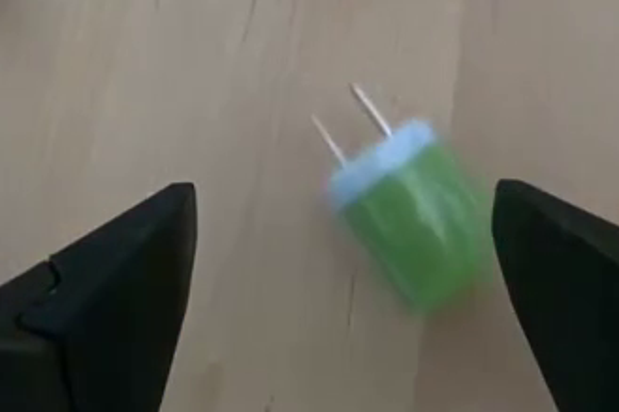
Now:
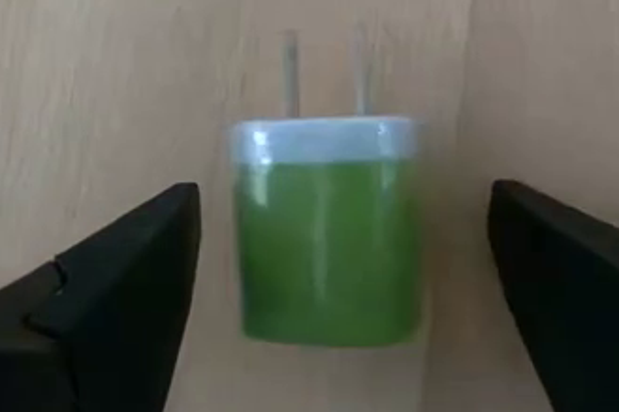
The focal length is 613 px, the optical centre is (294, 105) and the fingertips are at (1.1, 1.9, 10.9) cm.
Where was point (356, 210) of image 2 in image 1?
[402, 210]
